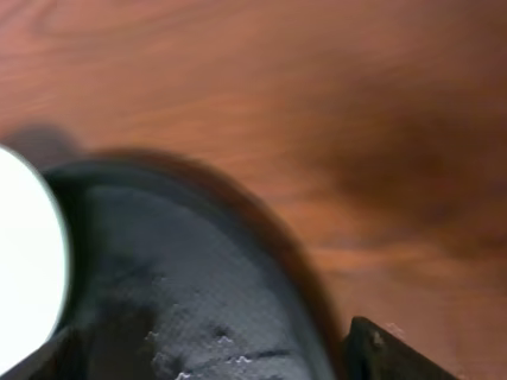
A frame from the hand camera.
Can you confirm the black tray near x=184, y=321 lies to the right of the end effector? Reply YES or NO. NO
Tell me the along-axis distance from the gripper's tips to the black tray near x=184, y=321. Measured along the approach axis, the fingertips are short of the black tray near x=184, y=321 by 117 millimetres.
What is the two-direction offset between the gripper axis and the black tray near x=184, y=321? To center the black tray near x=184, y=321 on the tool axis, the gripper moves 14 millimetres to the left and 89 millimetres down.
